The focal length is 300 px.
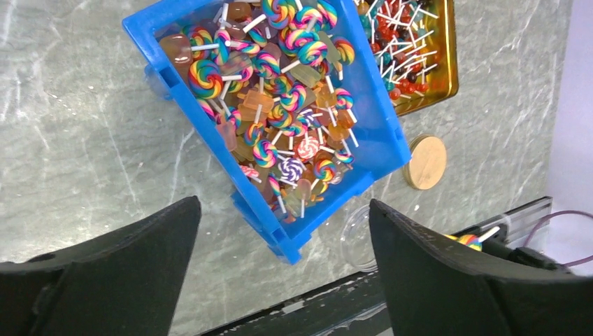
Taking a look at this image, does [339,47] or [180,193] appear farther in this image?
[180,193]

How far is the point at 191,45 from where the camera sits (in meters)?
0.21

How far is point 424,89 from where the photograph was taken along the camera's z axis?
16.34 inches

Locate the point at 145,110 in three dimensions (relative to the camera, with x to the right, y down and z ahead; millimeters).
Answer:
(-137, -54, 274)

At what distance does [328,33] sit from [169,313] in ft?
0.74

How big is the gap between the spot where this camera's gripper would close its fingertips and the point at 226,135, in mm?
123

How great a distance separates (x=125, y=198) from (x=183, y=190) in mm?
52

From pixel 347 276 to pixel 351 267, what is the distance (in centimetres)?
1.5

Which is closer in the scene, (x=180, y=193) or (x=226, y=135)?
(x=226, y=135)

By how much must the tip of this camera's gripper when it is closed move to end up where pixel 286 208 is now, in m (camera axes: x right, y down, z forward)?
(-0.004, 0.023, 0.173)

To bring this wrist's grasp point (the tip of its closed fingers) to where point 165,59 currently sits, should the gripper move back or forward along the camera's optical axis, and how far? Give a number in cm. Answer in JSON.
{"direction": "forward", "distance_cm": 2.8}

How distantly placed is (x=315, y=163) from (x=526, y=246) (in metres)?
0.64

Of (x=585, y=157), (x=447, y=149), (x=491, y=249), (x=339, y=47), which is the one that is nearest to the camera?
(x=339, y=47)

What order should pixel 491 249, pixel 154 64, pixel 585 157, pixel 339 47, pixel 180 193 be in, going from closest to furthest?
pixel 154 64 → pixel 339 47 → pixel 180 193 → pixel 491 249 → pixel 585 157

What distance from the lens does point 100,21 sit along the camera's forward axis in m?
0.25

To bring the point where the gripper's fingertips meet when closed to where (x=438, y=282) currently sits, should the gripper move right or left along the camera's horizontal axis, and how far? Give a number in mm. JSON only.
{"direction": "right", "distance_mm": 43}

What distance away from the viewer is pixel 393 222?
0.372 ft

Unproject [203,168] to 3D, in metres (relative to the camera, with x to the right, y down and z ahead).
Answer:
(-0.094, -0.002, 0.309)

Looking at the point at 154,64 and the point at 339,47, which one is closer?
the point at 154,64

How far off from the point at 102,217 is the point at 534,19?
28.95 inches

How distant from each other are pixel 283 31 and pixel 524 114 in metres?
0.57

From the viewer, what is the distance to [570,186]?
663 millimetres

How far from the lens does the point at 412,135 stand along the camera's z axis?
443 mm

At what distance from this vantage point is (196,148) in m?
0.30

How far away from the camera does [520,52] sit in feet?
1.77

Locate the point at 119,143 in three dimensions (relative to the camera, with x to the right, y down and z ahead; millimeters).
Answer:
(-158, -23, 269)

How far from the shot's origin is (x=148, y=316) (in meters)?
0.10
